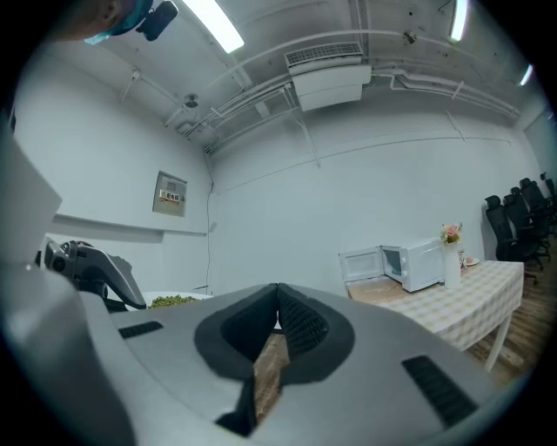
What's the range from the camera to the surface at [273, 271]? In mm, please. 1537 millimetres.
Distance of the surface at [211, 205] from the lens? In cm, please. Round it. 200 centimetres.
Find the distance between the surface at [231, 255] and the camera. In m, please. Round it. 1.78 metres.
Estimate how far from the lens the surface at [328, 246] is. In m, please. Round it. 1.36 metres.
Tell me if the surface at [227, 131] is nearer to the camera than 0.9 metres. No.
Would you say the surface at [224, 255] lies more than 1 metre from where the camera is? Yes.
